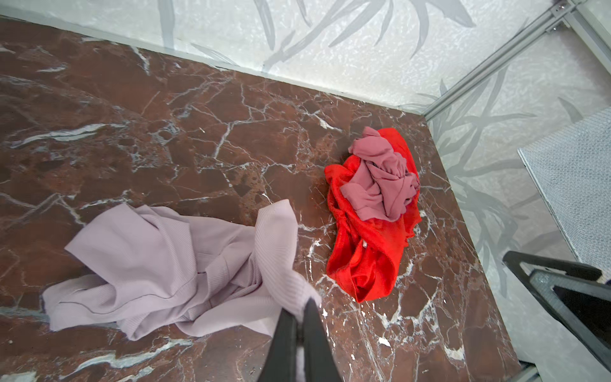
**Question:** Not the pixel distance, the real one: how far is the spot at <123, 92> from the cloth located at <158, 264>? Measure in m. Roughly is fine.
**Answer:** Approximately 0.29m.

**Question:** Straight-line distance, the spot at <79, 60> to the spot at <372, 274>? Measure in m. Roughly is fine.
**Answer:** Approximately 0.60m.

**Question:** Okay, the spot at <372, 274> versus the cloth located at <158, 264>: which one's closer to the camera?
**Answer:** The cloth located at <158, 264>.

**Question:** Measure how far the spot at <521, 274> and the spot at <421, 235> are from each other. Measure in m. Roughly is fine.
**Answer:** Approximately 0.29m.

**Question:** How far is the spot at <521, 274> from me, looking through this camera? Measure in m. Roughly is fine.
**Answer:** Approximately 0.25m.

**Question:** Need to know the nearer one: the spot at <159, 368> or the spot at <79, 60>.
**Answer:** The spot at <159, 368>.

